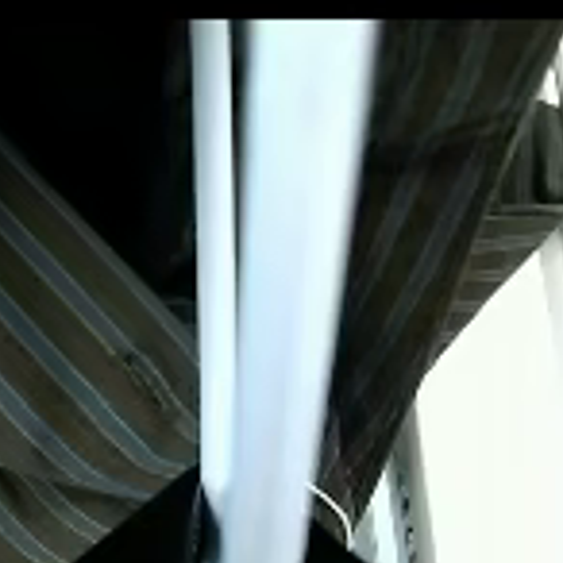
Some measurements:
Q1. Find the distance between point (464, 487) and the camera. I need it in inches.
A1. approx. 13.1 inches

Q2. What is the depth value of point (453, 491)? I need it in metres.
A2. approx. 0.330 metres

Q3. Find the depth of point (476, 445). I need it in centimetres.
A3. approx. 33.7 centimetres

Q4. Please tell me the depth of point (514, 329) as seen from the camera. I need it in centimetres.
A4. approx. 35.0 centimetres

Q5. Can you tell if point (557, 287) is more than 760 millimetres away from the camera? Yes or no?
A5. no

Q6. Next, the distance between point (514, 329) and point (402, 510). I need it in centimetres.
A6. approx. 8.0 centimetres

